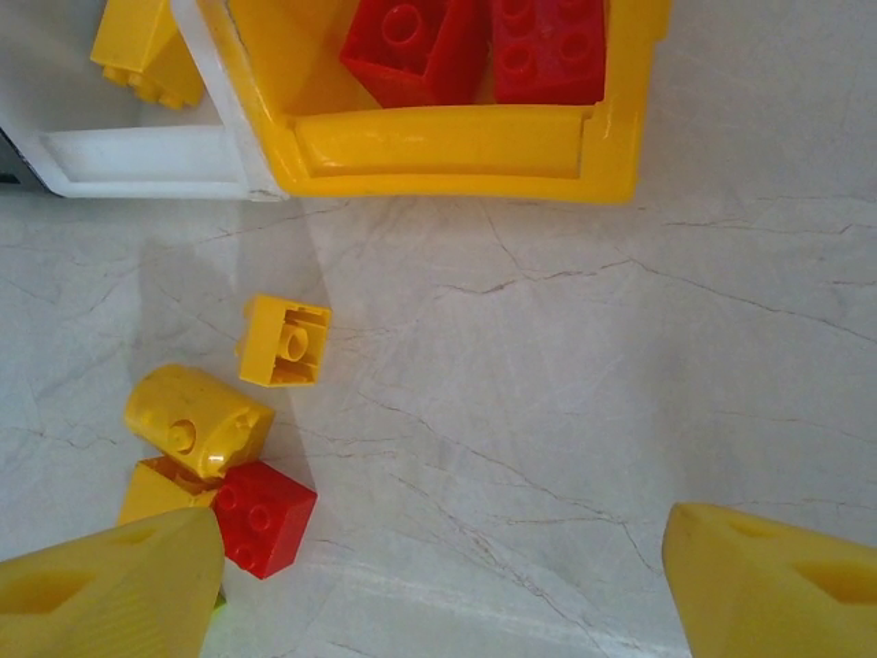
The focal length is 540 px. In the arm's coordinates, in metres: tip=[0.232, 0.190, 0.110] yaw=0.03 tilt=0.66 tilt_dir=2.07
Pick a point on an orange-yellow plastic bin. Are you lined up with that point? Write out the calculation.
Orange-yellow plastic bin: pixel (330, 143)
Spot straight below the gripper: (534, 463)
Error right in the image ≈ -0.054 m
Error up in the image ≈ 0.105 m
Image right, in the arm's axes = (cos(yaw), sin(yaw)) = (cos(0.03), sin(0.03)) = (1.000, 0.030)
Image up, in the arm's axes = (-sin(yaw), cos(yaw)) = (-0.030, 1.000)
Move = error right × image right + error up × image up = -0.054 × (1.000, 0.030) + 0.105 × (-0.030, 1.000) = (-0.057, 0.103) m
Goal = tip + move = (0.232, 0.190) + (-0.057, 0.103) = (0.175, 0.293) m
Length of the move = √((-0.057)² + 0.103²) = 0.118 m
Lined up (within 0.02 m)? 0.118 ≥ 0.02, so no
